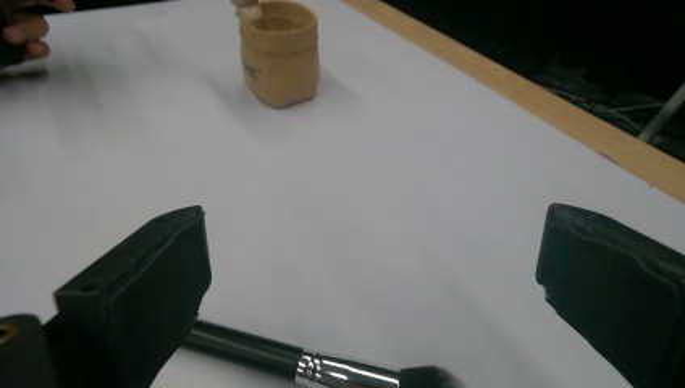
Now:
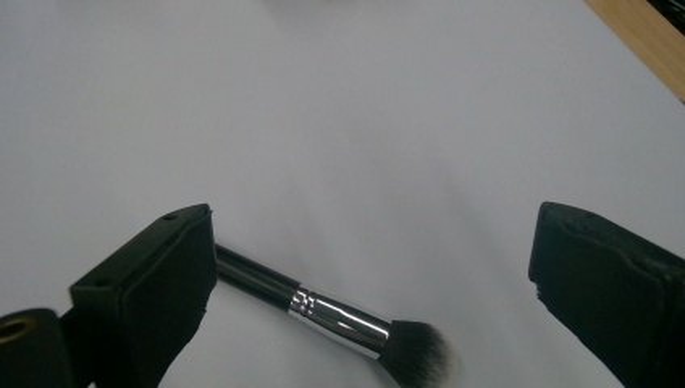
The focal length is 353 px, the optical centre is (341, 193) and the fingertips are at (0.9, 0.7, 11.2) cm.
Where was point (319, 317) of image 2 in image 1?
[328, 378]
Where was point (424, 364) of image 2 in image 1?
out of view
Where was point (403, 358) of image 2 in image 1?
out of view
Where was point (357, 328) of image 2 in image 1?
[368, 383]
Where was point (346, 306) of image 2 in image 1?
[352, 362]
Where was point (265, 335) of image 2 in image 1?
out of view
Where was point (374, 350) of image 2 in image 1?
out of view
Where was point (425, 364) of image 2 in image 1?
out of view
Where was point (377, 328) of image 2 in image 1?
[387, 379]
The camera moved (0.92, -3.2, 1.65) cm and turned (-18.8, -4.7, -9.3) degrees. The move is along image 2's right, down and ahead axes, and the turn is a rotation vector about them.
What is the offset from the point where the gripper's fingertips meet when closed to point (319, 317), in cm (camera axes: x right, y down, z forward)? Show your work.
In image 1: (328, 378)
Lens distortion: small
Corrected for the turn = (328, 378) rotated by (18.8, 4.7, 9.3) degrees = (339, 246)
Disparity in y = 246 - 317 = -71 px
Pixels from centre = 246 - 193 = 53 px
Depth = (focal length * move down - pixels from centre * move ahead) / disparity = (353 * (-3.2) - 53 * 1.65) / (-71) = (-1129.6 - 87.45) / (-71) = -1217.05 / (-71) = 17.1 cm
Right of the camera = (x - centre x) * depth / focal length = (319 - 341) * 17.1 / 353 = -1.1 cm
Down from the camera = (y - centre y) * depth / focal length = (317 - 193) * 17.1 / 353 = 6.0 cm
From the fingertips = (right, down, depth) - fingertips = (-1.1, 6.0, 17.1) - (0.9, 0.7, 11.2) = (-2.0, 5.3, 5.9) cm
If I closed now, would that point be between the fingertips? no
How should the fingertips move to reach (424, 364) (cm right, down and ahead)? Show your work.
In image 1: out of view, so can't triangulate
Estimated depth ≈ 16.3 cm
Right of the camera = (x - centre x) * depth / focal length = (424 - 341) * 16.3 / 353 = 3.8 cm
Down from the camera = (y - centre y) * depth / focal length = (364 - 193) * 16.3 / 353 = 7.9 cm
From the fingertips = (right, down, depth) - fingertips = (3.8, 7.9, 16.3) - (0.9, 0.7, 11.2) = (2.9, 7.2, 5.1) cm
If I closed now, would that point be between the fingertips? no
